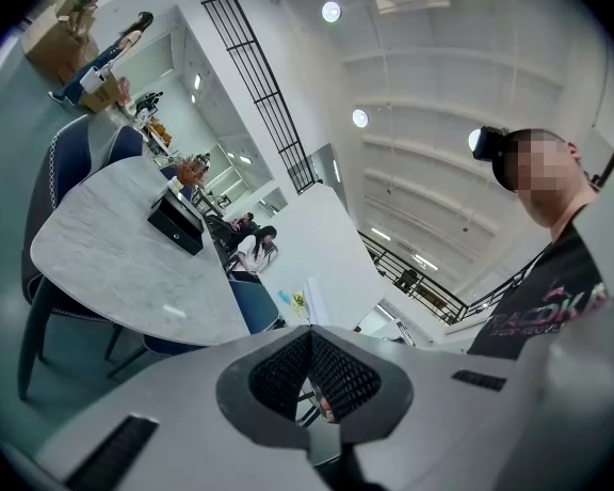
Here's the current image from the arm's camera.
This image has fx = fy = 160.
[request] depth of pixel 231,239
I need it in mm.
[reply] 3378 millimetres
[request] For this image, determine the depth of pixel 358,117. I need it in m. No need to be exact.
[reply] 3.87 metres
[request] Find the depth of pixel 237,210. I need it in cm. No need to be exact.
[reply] 406 centimetres
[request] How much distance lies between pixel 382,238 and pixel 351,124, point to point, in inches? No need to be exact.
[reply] 191 inches
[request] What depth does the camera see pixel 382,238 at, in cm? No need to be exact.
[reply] 699 centimetres
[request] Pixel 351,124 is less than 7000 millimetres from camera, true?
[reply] Yep
